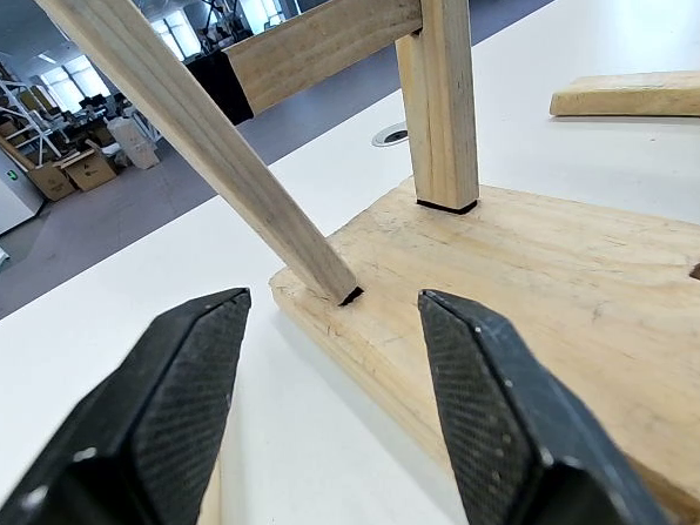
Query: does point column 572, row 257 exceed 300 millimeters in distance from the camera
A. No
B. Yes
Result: A. No
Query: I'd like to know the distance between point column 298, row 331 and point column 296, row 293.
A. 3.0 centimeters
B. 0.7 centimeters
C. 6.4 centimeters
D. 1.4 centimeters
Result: A. 3.0 centimeters
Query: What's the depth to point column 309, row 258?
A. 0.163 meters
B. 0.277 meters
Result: A. 0.163 meters
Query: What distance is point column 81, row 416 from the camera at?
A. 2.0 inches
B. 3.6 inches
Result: A. 2.0 inches
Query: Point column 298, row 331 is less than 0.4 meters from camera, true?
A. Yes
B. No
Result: A. Yes
